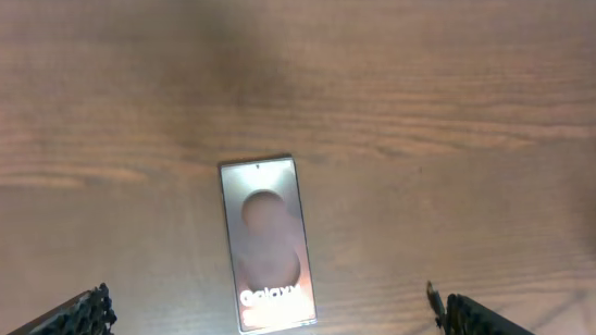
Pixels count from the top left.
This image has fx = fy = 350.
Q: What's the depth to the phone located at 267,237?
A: 35.2 centimeters
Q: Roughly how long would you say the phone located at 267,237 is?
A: 16.7 centimeters
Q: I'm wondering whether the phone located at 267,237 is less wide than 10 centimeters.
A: yes
